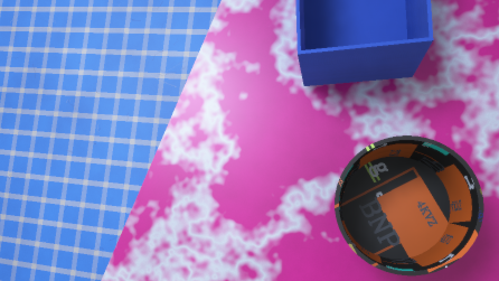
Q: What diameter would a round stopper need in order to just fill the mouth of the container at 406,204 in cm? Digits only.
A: 8.2
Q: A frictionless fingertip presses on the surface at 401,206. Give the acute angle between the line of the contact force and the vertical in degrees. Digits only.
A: 0
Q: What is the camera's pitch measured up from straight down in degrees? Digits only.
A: 15
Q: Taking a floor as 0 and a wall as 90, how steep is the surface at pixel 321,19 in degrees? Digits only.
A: 0
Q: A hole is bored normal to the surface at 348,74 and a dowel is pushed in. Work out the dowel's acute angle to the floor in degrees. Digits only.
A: 0
